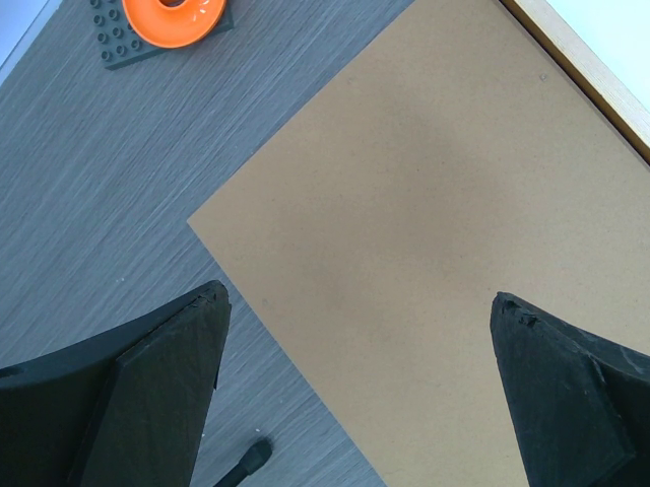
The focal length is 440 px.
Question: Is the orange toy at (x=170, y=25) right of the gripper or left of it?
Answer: left

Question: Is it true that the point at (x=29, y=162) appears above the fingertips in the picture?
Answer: yes

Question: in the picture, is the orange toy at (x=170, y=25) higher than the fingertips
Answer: yes

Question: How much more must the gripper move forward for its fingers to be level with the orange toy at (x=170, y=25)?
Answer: around 28.4 centimetres

